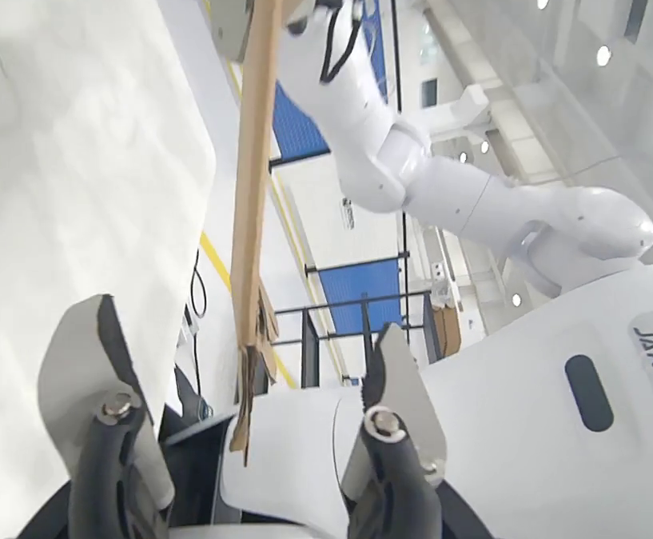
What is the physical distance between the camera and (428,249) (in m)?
4.822

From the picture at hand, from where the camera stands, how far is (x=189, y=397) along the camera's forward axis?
87.2 cm

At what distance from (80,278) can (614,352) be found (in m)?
0.450

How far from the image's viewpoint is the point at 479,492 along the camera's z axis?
36.7 cm

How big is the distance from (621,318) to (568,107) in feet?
18.444

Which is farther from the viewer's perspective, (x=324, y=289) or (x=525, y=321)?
(x=324, y=289)

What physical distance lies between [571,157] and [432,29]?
8.779ft

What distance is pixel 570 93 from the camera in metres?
5.023

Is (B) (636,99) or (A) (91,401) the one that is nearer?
(A) (91,401)

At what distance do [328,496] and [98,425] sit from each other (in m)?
0.433

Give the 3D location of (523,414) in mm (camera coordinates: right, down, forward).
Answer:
(185, 136, 372)

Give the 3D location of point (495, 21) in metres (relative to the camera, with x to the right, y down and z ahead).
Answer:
(2.219, -3.265, 5.800)

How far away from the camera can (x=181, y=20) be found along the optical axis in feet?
7.380

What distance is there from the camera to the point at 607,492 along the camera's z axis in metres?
0.306

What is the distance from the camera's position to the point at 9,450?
18.7cm

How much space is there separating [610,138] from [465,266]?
1917 millimetres

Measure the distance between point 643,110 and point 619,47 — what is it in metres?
0.686

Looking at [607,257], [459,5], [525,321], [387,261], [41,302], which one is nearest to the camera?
[41,302]

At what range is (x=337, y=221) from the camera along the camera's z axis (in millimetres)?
3926

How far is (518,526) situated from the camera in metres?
0.347

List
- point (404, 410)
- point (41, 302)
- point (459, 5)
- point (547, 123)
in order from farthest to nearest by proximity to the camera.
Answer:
point (459, 5) > point (547, 123) > point (41, 302) > point (404, 410)

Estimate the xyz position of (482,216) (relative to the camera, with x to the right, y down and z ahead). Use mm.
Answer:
(203, -68, 557)

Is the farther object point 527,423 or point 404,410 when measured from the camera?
point 527,423
